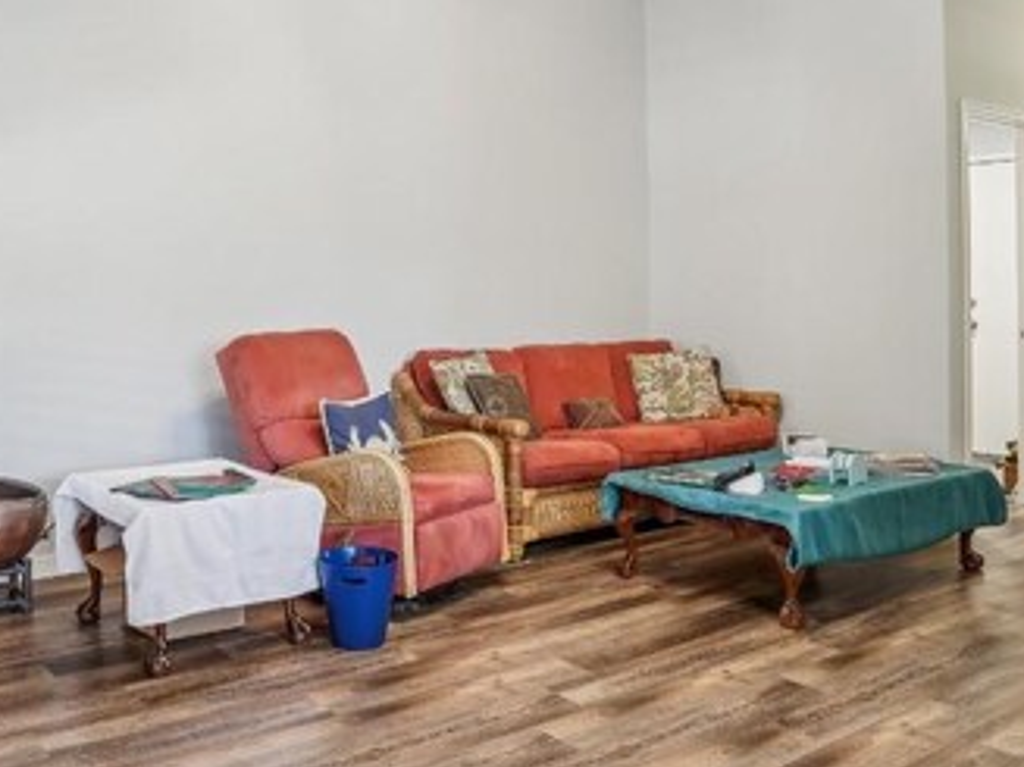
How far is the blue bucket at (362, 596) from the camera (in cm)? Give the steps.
Endpoints: (357, 543), (357, 651)
Physical size ~ 35.6 cm
Size in pixels = 651 - 543 = 108 px
Focal length ~ 1070 px
Distance from the camera = focal length * physical size / size in pixels = 1070 * 35.6 / 108 = 352.7 cm
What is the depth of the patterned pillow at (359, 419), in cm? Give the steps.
Endpoints: (321, 430), (395, 421)
Physical size ~ 30.3 cm
Size in pixels = sqrt((395 - 321)**2 + (430 - 421)**2) = 75 px
Distance from the camera = focal length * physical size / size in pixels = 1070 * 30.3 / 75 = 432.3 cm
